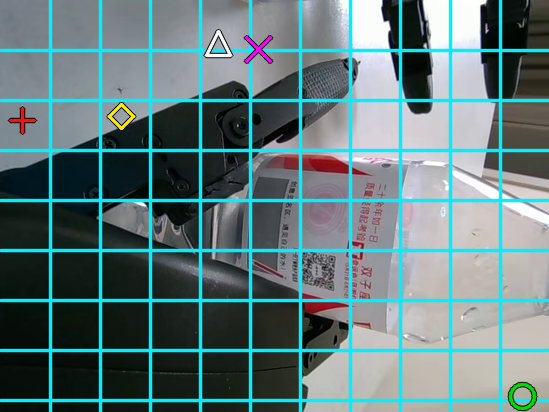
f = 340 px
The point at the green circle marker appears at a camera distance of 61.0 cm.
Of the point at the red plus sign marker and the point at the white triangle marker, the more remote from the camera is the point at the white triangle marker.
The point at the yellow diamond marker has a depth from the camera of 14.1 cm.
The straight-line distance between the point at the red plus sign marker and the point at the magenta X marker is 11.6 cm.
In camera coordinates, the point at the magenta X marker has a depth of 18.3 cm.
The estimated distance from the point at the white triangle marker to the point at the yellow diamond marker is 6.0 cm.
